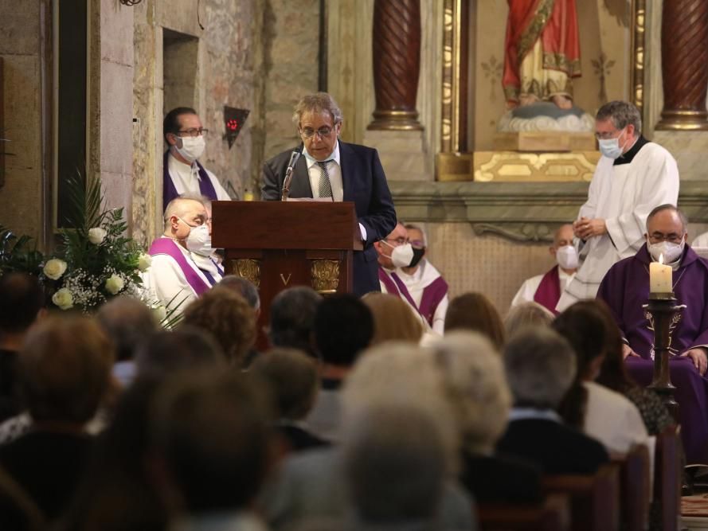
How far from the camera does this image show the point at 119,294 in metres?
14.4

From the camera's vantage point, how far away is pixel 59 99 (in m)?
16.3

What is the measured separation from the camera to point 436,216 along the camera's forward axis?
2431 centimetres

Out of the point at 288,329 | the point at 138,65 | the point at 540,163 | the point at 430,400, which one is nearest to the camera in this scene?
the point at 430,400

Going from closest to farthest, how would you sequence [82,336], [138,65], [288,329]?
[82,336] → [288,329] → [138,65]

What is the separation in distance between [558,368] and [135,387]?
1936 millimetres

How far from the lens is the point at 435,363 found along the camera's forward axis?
6344mm

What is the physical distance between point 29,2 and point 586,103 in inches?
404

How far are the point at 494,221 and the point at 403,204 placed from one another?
0.77 metres

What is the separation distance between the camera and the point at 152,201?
20434mm

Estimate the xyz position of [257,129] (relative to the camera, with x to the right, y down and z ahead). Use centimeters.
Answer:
(-83, -117, 2526)

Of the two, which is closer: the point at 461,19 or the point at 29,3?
the point at 29,3

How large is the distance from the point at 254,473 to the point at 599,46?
21.4 metres

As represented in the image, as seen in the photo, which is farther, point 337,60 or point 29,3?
point 337,60

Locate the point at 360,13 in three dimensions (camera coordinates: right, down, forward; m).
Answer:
(0.05, -2.12, 24.73)

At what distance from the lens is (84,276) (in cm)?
1426

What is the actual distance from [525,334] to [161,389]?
2.36 meters

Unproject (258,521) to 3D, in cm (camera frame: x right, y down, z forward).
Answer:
(-15, 39, 452)

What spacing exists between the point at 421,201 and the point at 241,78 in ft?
6.11

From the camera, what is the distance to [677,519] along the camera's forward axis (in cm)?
1007

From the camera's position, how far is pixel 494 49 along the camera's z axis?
2575cm

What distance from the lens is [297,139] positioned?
25.0 metres

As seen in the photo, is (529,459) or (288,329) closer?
(529,459)
